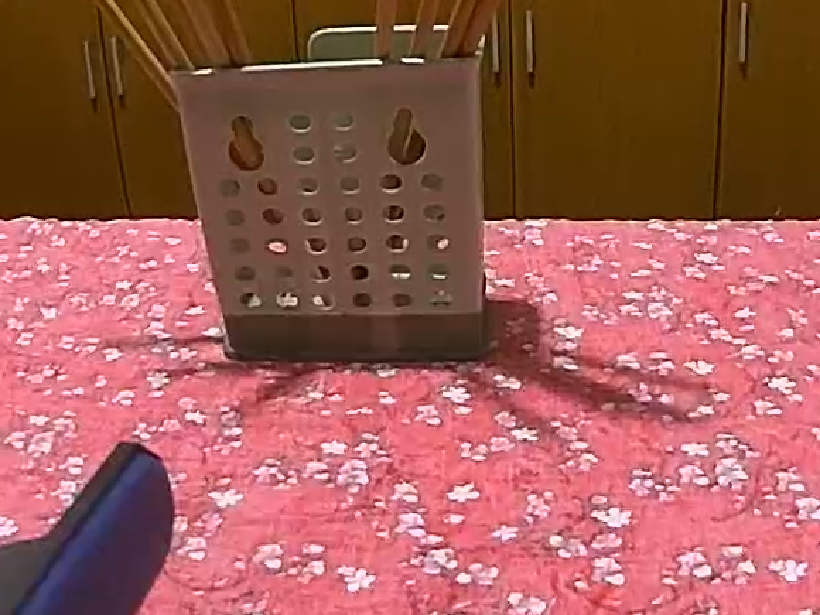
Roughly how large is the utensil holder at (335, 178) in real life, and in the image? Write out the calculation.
Actual span ≈ 12.8 cm
Opposite edges: (199, 216), (481, 207)
Apparent span = sqrt((481 - 199)^2 + (216 - 207)^2) = 282 px
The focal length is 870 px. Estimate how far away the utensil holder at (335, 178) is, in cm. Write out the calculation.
Distance from the camera = focal length * actual span / apparent span = 870 * 12.8 / 282 = 39.5 cm
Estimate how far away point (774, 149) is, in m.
1.599
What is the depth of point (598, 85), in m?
1.537
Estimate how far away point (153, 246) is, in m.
0.512
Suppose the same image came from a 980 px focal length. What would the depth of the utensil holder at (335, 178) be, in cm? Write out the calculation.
Distance from the camera = focal length * actual span / apparent span = 980 * 12.8 / 282 = 44.5 cm
